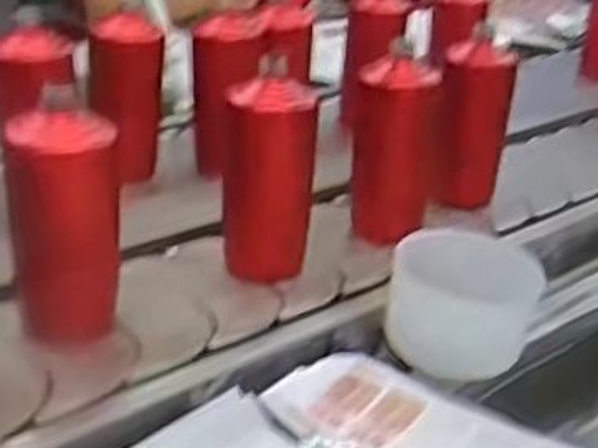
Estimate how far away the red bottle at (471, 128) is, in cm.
104.0
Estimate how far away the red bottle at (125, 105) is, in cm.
102.3
